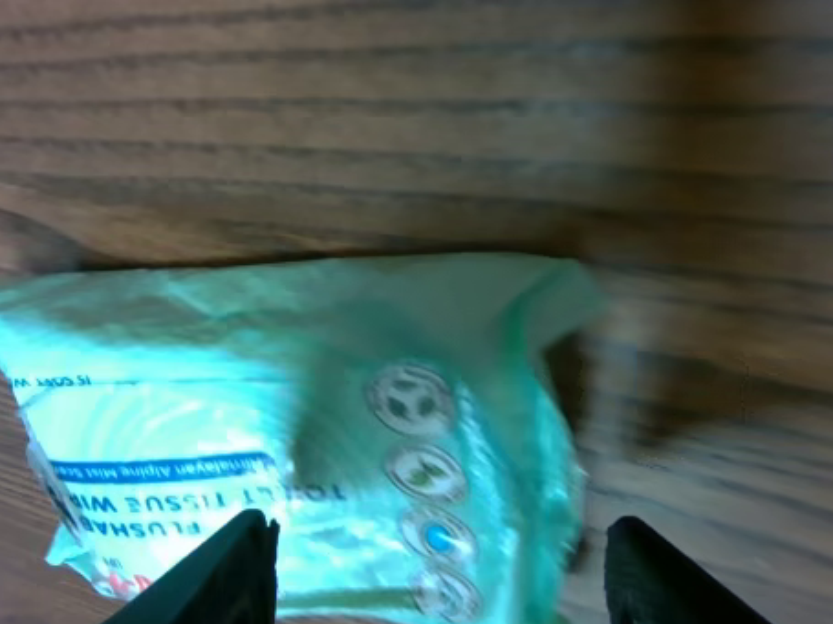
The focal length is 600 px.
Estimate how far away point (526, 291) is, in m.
0.092
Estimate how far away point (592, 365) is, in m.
0.101
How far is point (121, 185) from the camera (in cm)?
11.3
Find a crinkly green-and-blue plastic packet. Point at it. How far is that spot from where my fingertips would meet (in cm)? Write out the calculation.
Where the fingertips would meet: at (454, 545), depth ≈ 9.5 cm
Crinkly green-and-blue plastic packet: at (321, 392), depth ≈ 9.6 cm
Forward = object depth - fingertip depth = 9.6 - 9.5 = 0.1 cm
Right of the fingertips ≈ -2.2 cm
Down from the fingertips ≈ -2.4 cm
Straight-line distance = √(forward² + right² + down²) = √(0.1² + (-2.2)² + (-2.4)²) = 3.3 cm
